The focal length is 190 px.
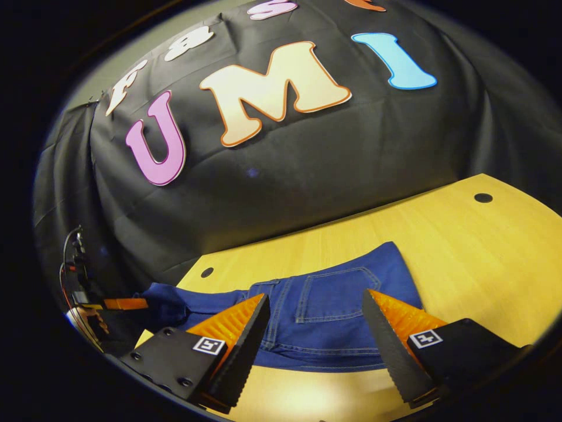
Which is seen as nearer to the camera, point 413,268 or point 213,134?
point 413,268

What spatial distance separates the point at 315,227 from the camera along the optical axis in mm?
564

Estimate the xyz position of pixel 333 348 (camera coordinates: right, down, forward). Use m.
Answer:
(0.056, 0.196, 0.168)

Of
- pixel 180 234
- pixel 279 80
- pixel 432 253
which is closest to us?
pixel 432 253

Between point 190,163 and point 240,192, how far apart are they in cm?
18.9

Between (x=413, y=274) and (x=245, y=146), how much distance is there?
492 millimetres

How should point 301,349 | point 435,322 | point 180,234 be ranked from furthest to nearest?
point 180,234
point 301,349
point 435,322

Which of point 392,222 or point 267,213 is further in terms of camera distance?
point 267,213

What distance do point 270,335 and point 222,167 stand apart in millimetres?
458

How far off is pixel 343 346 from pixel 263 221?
458 millimetres

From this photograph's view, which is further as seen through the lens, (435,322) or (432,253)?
(432,253)

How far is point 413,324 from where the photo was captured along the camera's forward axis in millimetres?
68

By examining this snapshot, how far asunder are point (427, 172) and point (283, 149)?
403 millimetres

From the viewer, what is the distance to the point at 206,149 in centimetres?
47.3

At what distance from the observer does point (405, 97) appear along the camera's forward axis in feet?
1.037

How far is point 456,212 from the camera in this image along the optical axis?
283mm

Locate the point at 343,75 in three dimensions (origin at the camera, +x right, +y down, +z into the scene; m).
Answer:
(0.138, -0.396, 0.340)

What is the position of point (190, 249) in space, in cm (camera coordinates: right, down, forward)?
(-38.0, 17.3, 69.8)

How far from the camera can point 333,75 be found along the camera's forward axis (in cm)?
34.7

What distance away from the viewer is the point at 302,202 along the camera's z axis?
515mm

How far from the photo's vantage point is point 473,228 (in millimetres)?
220

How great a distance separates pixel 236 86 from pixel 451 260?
0.668 metres

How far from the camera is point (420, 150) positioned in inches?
14.59
